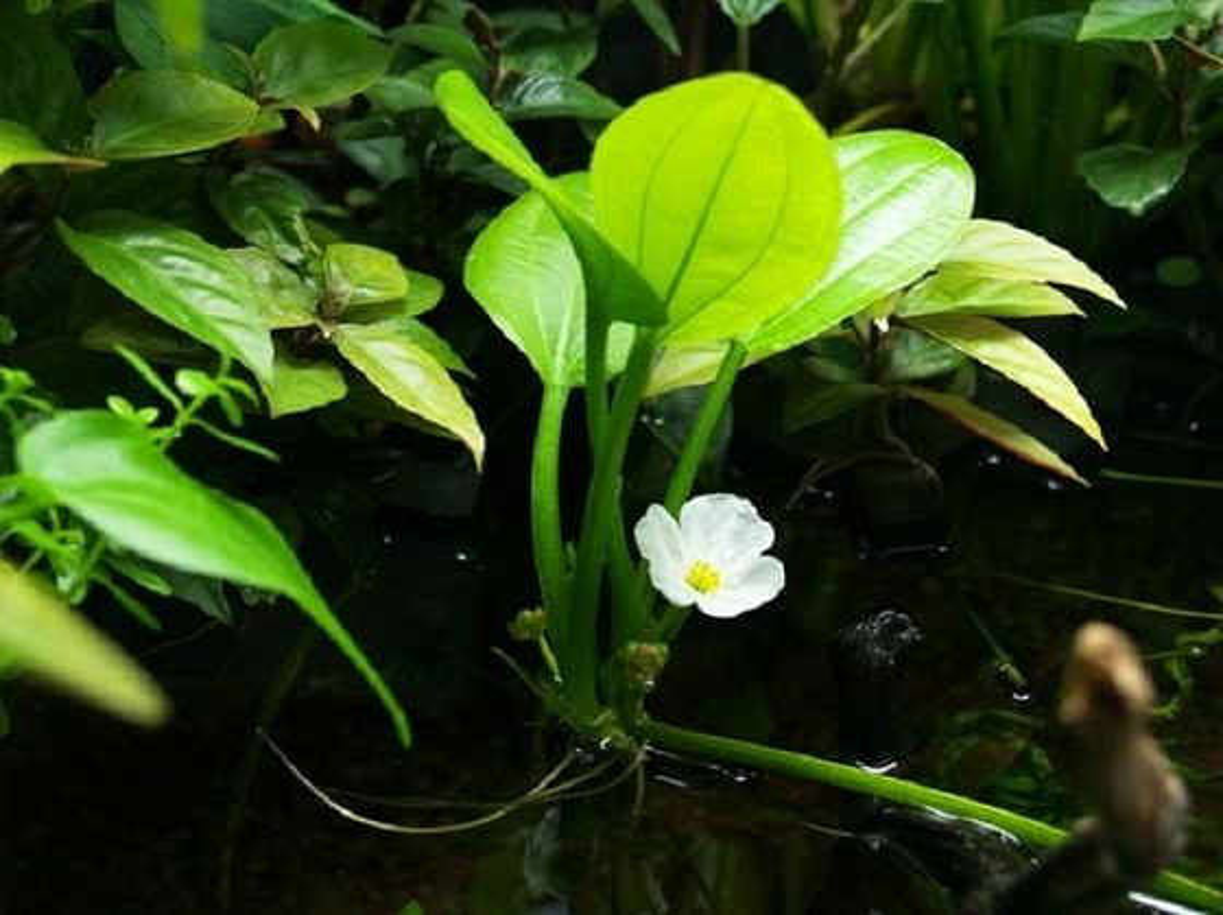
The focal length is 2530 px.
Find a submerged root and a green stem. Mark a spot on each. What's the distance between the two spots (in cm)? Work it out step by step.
Submerged root: pixel (496, 811), depth: about 41.4 cm
Green stem: pixel (599, 529), depth: about 40.5 cm
Difference across the image: about 4.9 cm
Depth difference = 41.4 - 40.5 = 0.9 cm
Total distance = sqrt(difference across the image^2 + depth difference^2) = sqrt(4.9^2 + 0.9^2) = 5.0 cm
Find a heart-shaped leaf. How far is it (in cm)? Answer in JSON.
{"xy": [719, 201], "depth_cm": 36.7}
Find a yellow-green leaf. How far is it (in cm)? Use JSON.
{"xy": [1014, 363], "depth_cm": 42.7}
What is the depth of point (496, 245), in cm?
42.3
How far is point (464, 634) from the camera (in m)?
0.467
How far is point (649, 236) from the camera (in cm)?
37.3
